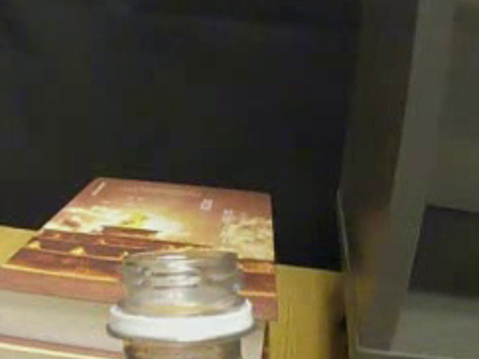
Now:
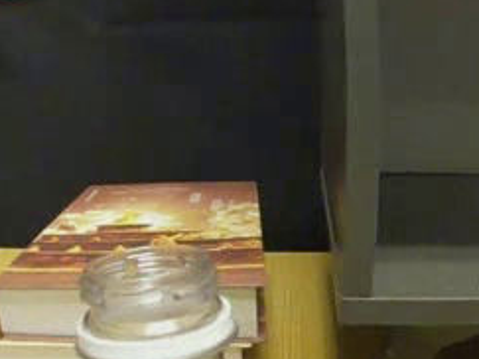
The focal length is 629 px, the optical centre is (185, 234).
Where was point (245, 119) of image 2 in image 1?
[263, 124]
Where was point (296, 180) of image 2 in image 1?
[305, 193]
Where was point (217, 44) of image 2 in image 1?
[248, 44]
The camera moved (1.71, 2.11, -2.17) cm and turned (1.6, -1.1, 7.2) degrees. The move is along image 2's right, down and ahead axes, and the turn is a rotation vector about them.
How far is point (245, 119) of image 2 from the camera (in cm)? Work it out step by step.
Match in image 1: (263, 124)
Lens distortion: too large to triangulate
Estimated depth ≈ 77.5 cm
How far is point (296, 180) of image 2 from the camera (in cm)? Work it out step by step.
Match in image 1: (305, 193)
Lens distortion: too large to triangulate
Estimated depth ≈ 79.0 cm
